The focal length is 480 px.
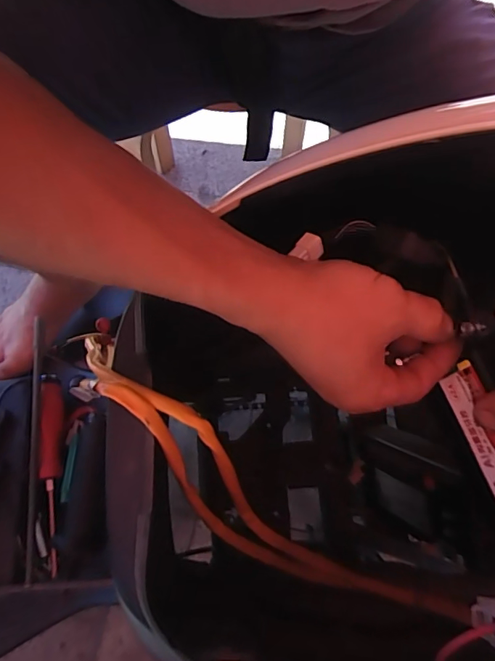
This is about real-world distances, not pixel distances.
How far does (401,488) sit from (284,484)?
141mm

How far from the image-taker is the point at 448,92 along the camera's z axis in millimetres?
409

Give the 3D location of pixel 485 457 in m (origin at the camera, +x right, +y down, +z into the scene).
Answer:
(0.137, 0.073, 0.275)

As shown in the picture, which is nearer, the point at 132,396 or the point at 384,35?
the point at 132,396

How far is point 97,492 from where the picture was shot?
0.487 m

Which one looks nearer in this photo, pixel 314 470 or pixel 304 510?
pixel 314 470

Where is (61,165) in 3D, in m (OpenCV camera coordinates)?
(-0.073, -0.065, 0.188)

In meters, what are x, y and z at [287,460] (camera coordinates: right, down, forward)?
(0.046, 0.153, 0.559)

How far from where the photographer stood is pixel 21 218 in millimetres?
190

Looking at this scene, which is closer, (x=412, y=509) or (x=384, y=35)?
(x=384, y=35)

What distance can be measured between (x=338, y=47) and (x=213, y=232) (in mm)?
271

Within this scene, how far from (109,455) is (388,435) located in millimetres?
328

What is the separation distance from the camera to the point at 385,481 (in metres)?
0.480

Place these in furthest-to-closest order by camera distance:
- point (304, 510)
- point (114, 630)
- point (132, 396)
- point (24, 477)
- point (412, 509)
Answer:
point (114, 630) > point (304, 510) > point (24, 477) > point (412, 509) > point (132, 396)

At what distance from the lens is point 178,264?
215 mm

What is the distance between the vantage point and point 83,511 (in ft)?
1.562

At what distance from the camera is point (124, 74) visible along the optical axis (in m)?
0.346

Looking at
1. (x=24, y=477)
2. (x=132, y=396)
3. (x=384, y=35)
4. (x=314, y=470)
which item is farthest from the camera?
(x=314, y=470)

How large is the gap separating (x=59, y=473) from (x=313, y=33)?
485 millimetres

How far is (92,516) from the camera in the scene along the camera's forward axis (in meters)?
0.481

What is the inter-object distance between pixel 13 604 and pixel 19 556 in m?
0.058

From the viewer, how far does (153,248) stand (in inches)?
8.22

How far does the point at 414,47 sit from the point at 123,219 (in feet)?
1.098
